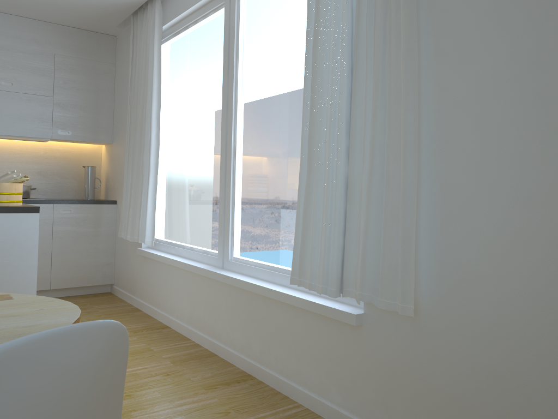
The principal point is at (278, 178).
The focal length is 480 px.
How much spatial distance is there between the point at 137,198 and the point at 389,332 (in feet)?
9.02

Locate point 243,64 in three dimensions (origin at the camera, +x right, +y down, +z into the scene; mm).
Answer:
(-238, -765, 3213)

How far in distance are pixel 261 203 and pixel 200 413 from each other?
121cm

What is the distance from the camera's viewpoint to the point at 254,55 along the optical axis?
122 inches

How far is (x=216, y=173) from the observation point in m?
3.46

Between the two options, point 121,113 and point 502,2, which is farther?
point 121,113

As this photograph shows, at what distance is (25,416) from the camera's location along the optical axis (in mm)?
537

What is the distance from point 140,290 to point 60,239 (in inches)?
39.5

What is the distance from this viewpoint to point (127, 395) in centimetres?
249

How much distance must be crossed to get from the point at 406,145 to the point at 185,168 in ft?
7.74

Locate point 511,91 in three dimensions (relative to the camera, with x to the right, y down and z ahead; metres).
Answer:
(0.78, -0.29, 1.62)

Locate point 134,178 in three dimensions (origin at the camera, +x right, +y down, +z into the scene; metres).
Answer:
(-1.26, 0.00, 4.21)

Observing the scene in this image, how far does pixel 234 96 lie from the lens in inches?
128

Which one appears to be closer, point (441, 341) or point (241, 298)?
point (441, 341)

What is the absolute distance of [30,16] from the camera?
15.2ft

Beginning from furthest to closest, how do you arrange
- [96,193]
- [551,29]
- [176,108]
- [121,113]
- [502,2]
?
[96,193] → [121,113] → [176,108] → [502,2] → [551,29]

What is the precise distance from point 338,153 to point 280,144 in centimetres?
75

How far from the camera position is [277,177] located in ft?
9.36

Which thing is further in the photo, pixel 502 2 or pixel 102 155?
pixel 102 155

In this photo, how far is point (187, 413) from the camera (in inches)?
91.1

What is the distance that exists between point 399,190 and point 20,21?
4313 millimetres

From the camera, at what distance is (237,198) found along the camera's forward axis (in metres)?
3.21

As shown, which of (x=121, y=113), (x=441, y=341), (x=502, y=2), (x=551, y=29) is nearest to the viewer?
(x=551, y=29)
